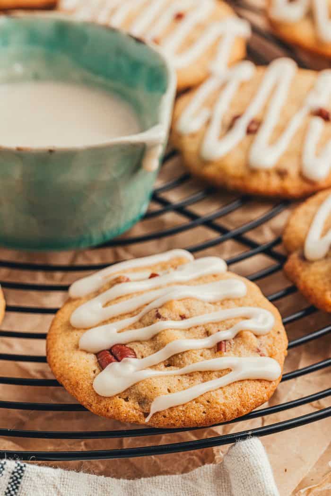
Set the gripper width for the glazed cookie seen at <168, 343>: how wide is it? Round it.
Just about 7 centimetres.

